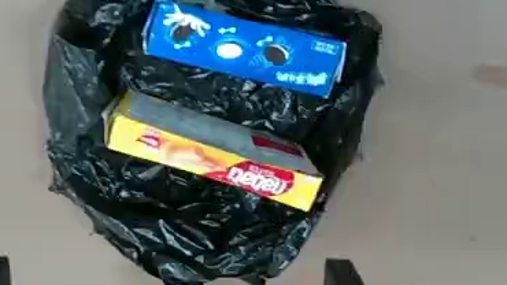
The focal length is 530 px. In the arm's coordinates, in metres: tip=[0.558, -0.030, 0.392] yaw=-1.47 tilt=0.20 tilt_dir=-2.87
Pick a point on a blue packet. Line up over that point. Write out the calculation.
Blue packet: at (188, 33)
Going straight down, the gripper lands at: (181, 35)
Gap right in the picture ≈ 0.006 m
Gap up in the picture ≈ 0.001 m
Picture right, in the arm's axes = (cos(yaw), sin(yaw)) = (cos(-1.47), sin(-1.47)) = (0.101, -0.995)
Picture up, in the arm's axes = (-sin(yaw), cos(yaw)) = (0.995, 0.101)
Move = gap right × picture right + gap up × picture up = 0.006 × (0.101, -0.995) + 0.001 × (0.995, 0.101) = (0.002, -0.006) m
New position = tip + move = (0.558, -0.030) + (0.002, -0.006) = (0.560, -0.036) m
Length of the move = √(0.002² + (-0.006)²) = 0.006 m
Lined up before moving (within 0.02 m)? 0.006 < 0.02, so yes
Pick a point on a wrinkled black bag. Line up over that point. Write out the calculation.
Wrinkled black bag: at (193, 230)
Going straight down, the gripper lands at: (181, 35)
Gap right in the picture ≈ 0.008 m
Gap up in the picture ≈ -0.220 m
Picture right, in the arm's axes = (cos(yaw), sin(yaw)) = (cos(-1.47), sin(-1.47)) = (0.101, -0.995)
Picture up, in the arm's axes = (-sin(yaw), cos(yaw)) = (0.995, 0.101)
Move = gap right × picture right + gap up × picture up = 0.008 × (0.101, -0.995) + (-0.220) × (0.995, 0.101) = (-0.218, -0.030) m
New position = tip + move = (0.558, -0.030) + (-0.218, -0.030) = (0.340, -0.060) m
Length of the move = √((-0.218)² + (-0.030)²) = 0.220 m
Lined up before moving (within 0.02 m)? 0.220 ≥ 0.02, so no
